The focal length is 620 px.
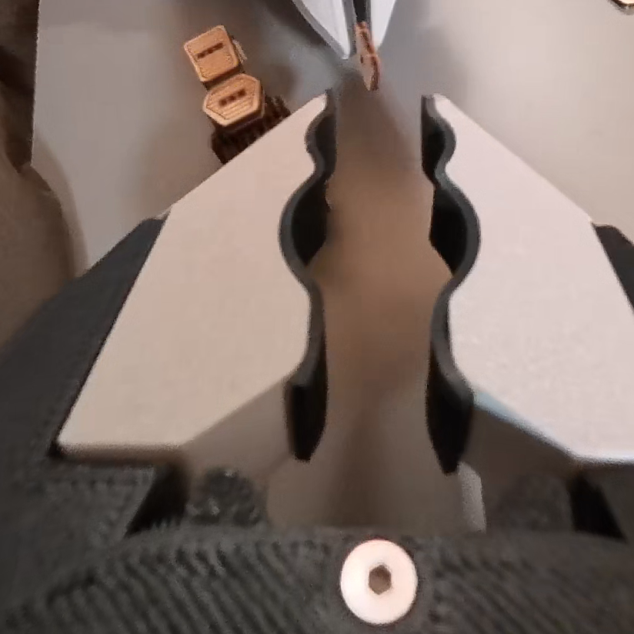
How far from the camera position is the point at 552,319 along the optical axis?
7.8 cm

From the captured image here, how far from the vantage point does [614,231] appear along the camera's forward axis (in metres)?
0.088

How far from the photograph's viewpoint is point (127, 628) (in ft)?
0.186

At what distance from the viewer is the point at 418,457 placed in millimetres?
173

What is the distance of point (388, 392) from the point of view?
180mm

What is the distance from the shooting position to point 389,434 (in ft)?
0.580

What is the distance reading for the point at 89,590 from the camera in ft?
0.193

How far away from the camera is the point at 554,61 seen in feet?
0.642
